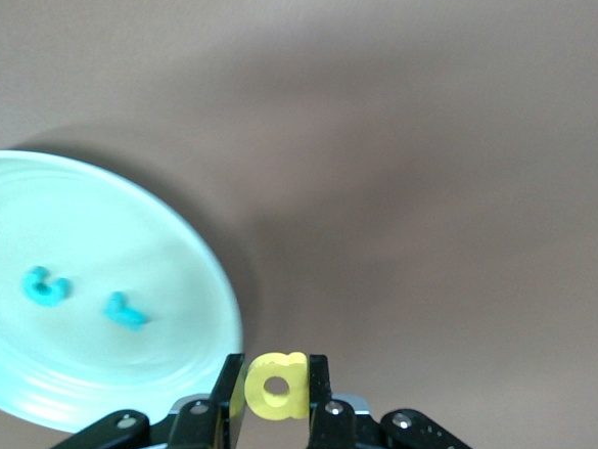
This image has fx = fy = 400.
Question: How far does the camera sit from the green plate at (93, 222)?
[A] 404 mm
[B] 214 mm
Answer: [B] 214 mm

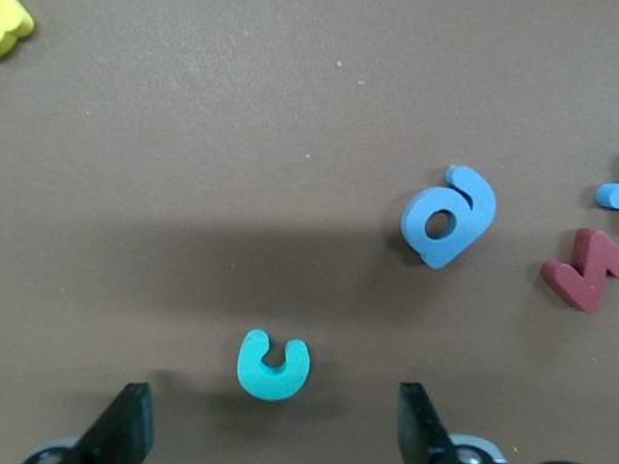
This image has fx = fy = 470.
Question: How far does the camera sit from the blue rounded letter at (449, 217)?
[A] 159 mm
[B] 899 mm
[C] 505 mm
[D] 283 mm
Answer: [A] 159 mm

